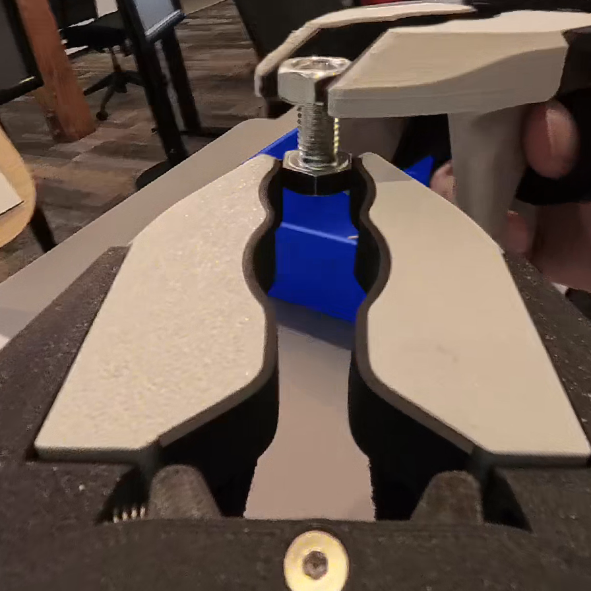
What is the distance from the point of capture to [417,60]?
4.04 inches

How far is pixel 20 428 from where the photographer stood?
7.1 centimetres

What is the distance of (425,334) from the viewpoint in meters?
0.081

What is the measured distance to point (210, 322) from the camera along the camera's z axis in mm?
83

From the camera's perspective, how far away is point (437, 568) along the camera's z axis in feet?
0.180

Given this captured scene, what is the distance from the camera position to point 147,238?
0.098 meters

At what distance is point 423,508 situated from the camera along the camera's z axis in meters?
0.062

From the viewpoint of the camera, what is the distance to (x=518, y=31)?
0.105 m

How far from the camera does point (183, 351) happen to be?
0.079 metres
